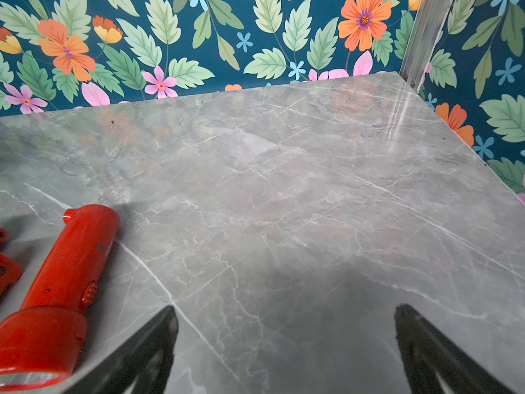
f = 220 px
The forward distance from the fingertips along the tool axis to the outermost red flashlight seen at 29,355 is 1.1cm.
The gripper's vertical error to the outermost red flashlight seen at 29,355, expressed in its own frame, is 4.8cm down.
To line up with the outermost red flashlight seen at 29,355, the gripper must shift left.
